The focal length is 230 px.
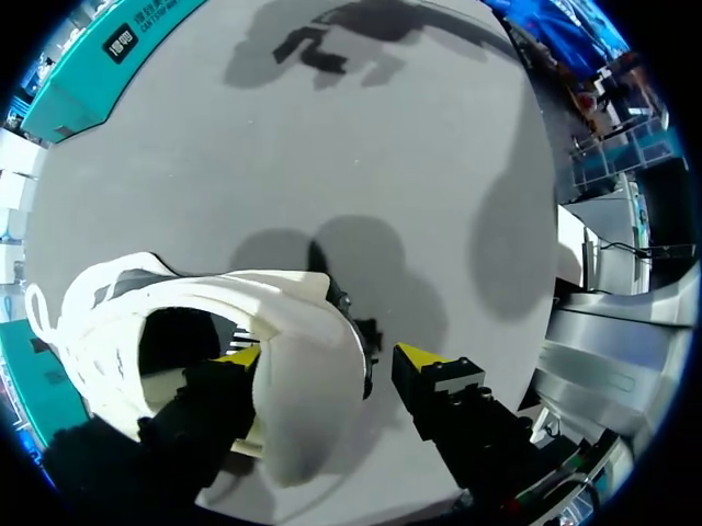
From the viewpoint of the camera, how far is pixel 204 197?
0.518ft

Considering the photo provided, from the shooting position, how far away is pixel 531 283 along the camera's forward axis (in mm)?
181

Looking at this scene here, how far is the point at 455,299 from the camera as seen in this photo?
0.566ft

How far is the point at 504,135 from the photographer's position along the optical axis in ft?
0.599

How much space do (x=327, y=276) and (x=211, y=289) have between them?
9.3 centimetres

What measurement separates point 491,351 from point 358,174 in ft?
0.652

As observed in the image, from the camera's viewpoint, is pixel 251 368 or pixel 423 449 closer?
pixel 251 368

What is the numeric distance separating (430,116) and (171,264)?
0.264 m

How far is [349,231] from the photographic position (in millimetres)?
167

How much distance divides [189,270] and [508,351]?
0.986 feet

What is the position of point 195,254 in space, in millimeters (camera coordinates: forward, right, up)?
(156, -116, 6)

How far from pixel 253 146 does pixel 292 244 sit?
89mm

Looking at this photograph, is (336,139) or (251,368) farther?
(336,139)

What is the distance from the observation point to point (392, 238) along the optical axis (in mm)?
169

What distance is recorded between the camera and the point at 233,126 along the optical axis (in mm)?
160

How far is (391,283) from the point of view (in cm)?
16.8

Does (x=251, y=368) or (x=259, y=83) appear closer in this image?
(x=251, y=368)

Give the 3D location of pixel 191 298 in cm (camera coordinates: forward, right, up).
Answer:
(7.6, -6.0, -1.4)

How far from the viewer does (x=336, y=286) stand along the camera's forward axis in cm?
16.5

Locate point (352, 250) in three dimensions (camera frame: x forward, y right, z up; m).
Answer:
(0.167, 0.007, 0.009)

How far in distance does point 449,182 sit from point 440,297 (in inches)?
3.80
